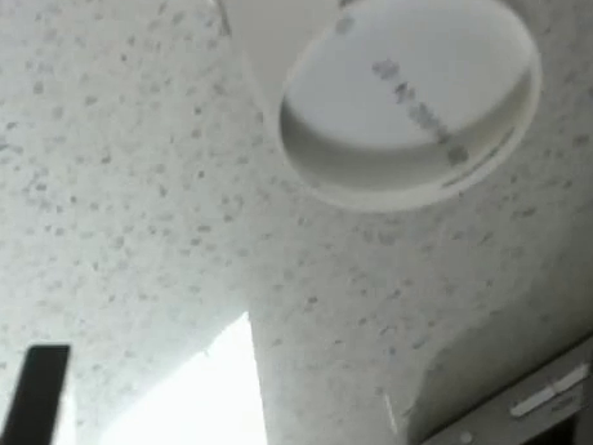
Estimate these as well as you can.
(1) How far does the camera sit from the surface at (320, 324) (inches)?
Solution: 14.5 in
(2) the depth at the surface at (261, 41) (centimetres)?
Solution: 19.9 cm
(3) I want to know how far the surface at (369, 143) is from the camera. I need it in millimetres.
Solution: 203 mm
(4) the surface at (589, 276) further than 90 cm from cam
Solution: No
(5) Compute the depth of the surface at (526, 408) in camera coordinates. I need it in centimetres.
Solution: 38.1 cm
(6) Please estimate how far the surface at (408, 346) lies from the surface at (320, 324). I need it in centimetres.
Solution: 3.9 cm
